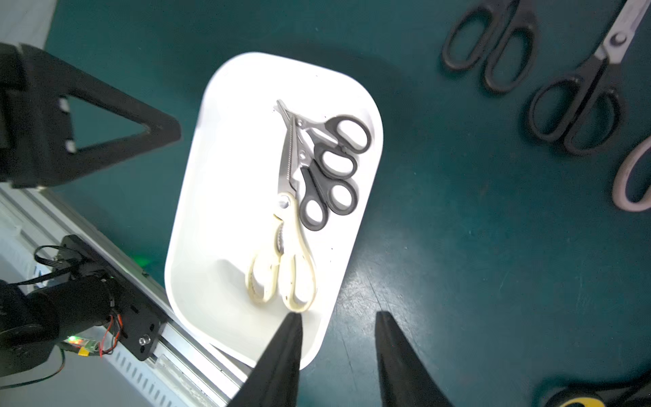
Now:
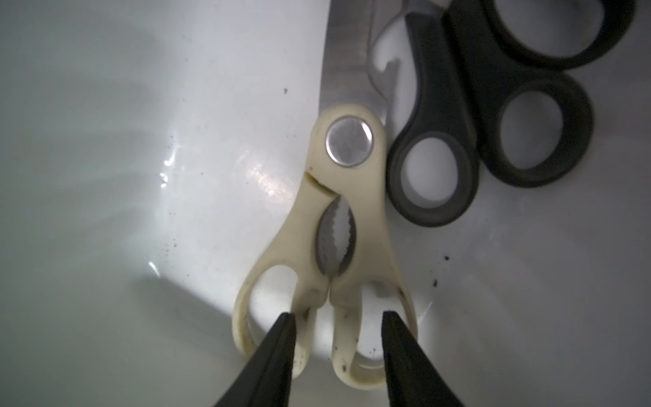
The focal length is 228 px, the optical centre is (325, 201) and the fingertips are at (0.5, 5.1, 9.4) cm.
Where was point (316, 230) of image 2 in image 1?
[276, 234]
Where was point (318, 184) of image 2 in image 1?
[276, 216]
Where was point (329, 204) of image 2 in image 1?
[280, 224]
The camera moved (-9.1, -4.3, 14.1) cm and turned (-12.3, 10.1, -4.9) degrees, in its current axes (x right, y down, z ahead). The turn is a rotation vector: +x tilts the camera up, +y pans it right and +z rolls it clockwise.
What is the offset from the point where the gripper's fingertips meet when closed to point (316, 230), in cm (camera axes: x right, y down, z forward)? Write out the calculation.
Match in image 1: (276, 234)
Lens distortion: small
Corrected for the turn = (276, 234) rotated by (12.3, -10.1, 4.9) degrees = (231, 179)
Parallax in x = 231 - 316 = -85 px
Pixels from centre = 231 - 325 = -94 px
Depth = (focal length × move right - pixels from centre × move ahead) / parallax = (228 × (-9.1) - (-94) × 14.1) / (-85) = (-2074.8 - (-1325.4)) / (-85) = -749.4 / (-85) = 8.8 cm
Right of the camera = (x - centre x) × depth / focal length = (316 - 325) × 8.8 / 228 = -0.3 cm
Down from the camera = (y - centre y) × depth / focal length = (230 - 201) × 8.8 / 228 = 1.1 cm
From the fingertips = (right, down, depth) - fingertips = (-0.3, 1.1, 8.8) - (0.5, 5.1, 9.4) = (-0.8, -4.0, -0.6) cm
If I closed now, would that point be between the fingertips? no
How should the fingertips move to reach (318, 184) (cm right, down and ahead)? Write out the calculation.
Match in image 1: (276, 216)
Lens distortion: small
Corrected for the turn = (276, 216) rotated by (12.3, -10.1, 4.9) degrees = (232, 160)
Parallax in x = 232 - 318 = -86 px
Pixels from centre = 232 - 325 = -93 px
Depth = (focal length × move right - pixels from centre × move ahead) / parallax = (228 × (-9.1) - (-93) × 14.1) / (-86) = (-2074.8 - (-1311.3)) / (-86) = -763.5 / (-86) = 8.9 cm
Right of the camera = (x - centre x) × depth / focal length = (318 - 325) × 8.9 / 228 = -0.3 cm
Down from the camera = (y - centre y) × depth / focal length = (184 - 201) × 8.9 / 228 = -0.7 cm
From the fingertips = (right, down, depth) - fingertips = (-0.3, -0.7, 8.9) - (0.5, 5.1, 9.4) = (-0.8, -5.8, -0.5) cm
If I closed now, would that point be between the fingertips? no
